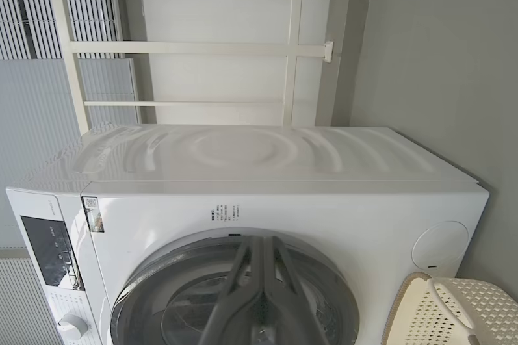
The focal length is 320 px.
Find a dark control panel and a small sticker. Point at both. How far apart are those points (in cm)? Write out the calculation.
Dark control panel: at (52, 251), depth ~ 53.3 cm
Small sticker: at (93, 214), depth ~ 49.1 cm
Gap in the image plane ~ 11.3 cm
Depth gap = 53.3 - 49.1 = 4.2 cm
Distance = sqrt(gap in the image plane**2 + depth gap**2) = sqrt(11.3**2 + 4.2**2) = 12.1 cm
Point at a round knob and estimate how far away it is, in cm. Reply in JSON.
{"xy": [72, 327], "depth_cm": 59.3}
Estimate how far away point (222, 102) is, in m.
1.209
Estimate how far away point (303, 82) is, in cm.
121.2
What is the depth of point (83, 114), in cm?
114.2
